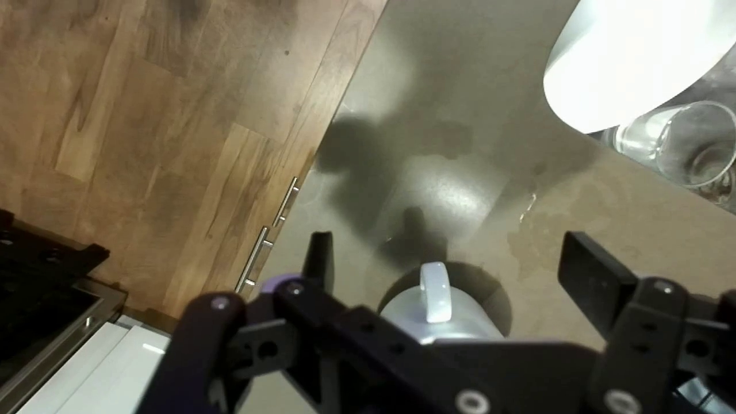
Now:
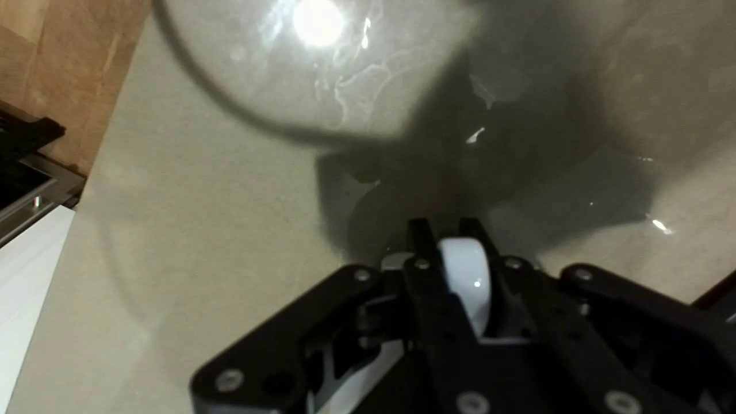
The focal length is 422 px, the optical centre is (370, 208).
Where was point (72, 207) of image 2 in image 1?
[115, 322]
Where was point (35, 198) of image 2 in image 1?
[87, 318]
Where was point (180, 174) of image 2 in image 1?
hidden
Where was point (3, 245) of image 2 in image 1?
[61, 366]
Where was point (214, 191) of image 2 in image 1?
hidden
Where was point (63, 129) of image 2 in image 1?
[108, 252]
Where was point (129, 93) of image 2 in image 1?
[267, 271]
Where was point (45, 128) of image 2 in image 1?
[92, 253]
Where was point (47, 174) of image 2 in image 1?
[95, 295]
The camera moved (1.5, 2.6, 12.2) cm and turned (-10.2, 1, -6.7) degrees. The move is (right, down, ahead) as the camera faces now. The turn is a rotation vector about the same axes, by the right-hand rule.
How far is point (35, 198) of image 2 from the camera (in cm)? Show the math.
Same point in image 1: (87, 318)
Lens distortion: small
Without the rotation = (87, 318) rotated by (10.2, -1, 6.7) degrees = (76, 208)
Shift in x = 76 - 35 = 41 px
Pixels from centre = 76 - 370 = -294 px
Depth = (focal length * move right - pixels from centre * move ahead) / shift = (422 * 1.5 - (-294) * 12.2) / 41 = (633 - (-3586.8)) / 41 = 4219.8 / 41 = 102.9 cm
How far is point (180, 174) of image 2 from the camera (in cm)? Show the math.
Same point in image 1: hidden, so can't triangulate
Estimated depth ≈ 17.0 cm
